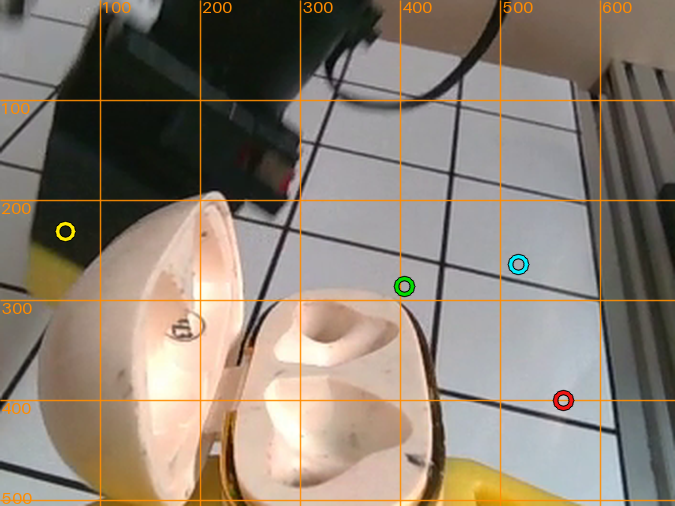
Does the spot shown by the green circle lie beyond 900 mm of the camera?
No.
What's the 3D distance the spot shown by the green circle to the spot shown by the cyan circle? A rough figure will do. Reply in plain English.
The real-world distance between the spot shown by the green circle and the spot shown by the cyan circle is approximately 83 mm.
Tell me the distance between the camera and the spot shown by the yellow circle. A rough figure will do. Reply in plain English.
From the viewpoint of this photo, the spot shown by the yellow circle is 217 mm away.
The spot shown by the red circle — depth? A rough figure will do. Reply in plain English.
In camera coordinates, the spot shown by the red circle has a depth of 409 mm.
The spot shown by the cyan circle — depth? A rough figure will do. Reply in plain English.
From the viewpoint of this photo, the spot shown by the cyan circle is 485 mm away.
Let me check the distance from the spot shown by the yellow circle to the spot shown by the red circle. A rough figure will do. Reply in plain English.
The segment joining the spot shown by the yellow circle and the spot shown by the red circle has a length of 289 mm.
